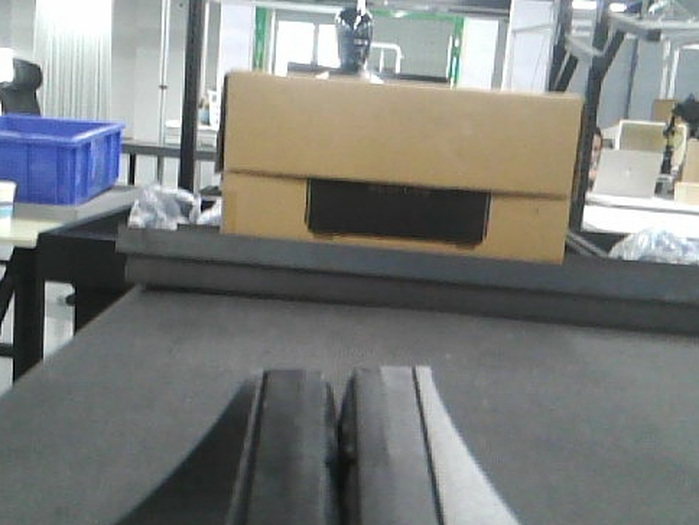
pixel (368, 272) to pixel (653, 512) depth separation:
0.411 meters
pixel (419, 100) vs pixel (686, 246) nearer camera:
pixel (419, 100)
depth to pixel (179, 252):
0.924 meters
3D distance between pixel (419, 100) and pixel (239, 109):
0.232 meters
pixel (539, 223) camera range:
0.964 meters
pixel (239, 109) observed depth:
0.902 meters
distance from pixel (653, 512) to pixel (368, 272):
0.477 meters
